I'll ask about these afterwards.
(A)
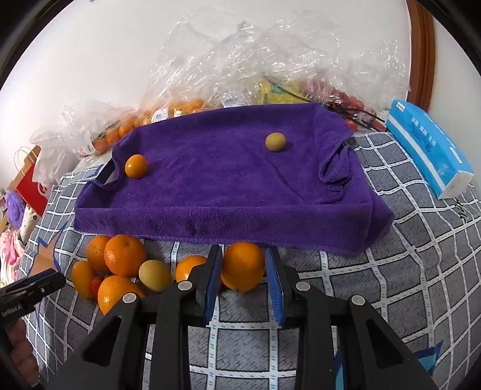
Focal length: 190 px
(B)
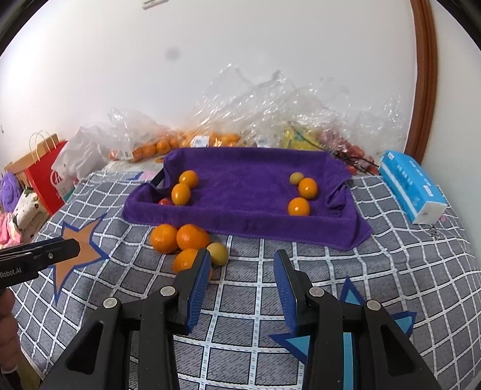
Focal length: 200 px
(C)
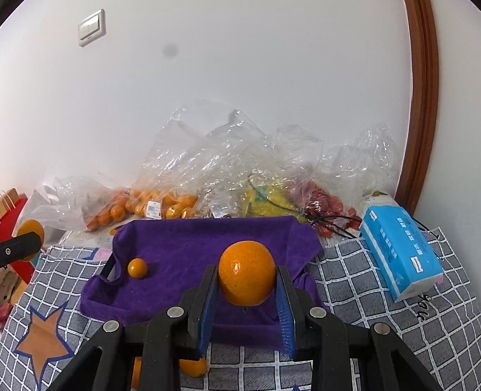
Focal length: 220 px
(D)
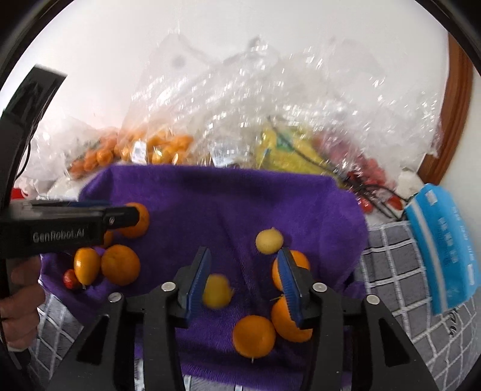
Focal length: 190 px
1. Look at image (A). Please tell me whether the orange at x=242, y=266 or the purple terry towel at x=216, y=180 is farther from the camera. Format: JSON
{"estimate": "purple terry towel"}
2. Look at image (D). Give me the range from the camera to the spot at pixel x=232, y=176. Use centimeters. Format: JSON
{"estimate_cm": 21.6}
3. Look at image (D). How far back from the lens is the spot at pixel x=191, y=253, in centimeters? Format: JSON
{"estimate_cm": 17.5}
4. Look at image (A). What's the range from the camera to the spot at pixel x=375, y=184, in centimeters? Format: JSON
{"estimate_cm": 17.2}
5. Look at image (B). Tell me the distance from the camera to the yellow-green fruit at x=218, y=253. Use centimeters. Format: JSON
{"estimate_cm": 21.7}
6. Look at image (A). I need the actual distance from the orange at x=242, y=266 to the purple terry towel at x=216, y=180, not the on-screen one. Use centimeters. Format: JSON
{"estimate_cm": 11.4}
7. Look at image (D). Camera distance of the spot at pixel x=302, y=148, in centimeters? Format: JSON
{"estimate_cm": 22.5}
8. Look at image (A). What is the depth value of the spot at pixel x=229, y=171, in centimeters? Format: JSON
{"estimate_cm": 21.2}
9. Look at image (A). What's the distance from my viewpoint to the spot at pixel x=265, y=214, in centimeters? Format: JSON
{"estimate_cm": 12.9}
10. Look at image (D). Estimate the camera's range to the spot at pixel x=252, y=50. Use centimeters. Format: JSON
{"estimate_cm": 22.4}
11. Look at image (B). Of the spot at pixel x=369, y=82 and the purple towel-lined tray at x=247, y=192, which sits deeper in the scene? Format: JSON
{"estimate": "spot at pixel x=369, y=82"}
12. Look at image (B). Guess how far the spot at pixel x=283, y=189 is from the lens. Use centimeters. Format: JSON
{"estimate_cm": 32.9}
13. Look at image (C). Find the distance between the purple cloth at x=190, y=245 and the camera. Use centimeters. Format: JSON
{"estimate_cm": 38.1}
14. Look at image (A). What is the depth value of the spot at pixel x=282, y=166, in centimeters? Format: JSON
{"estimate_cm": 20.3}
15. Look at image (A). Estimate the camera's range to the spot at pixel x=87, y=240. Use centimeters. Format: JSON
{"estimate_cm": 17.8}
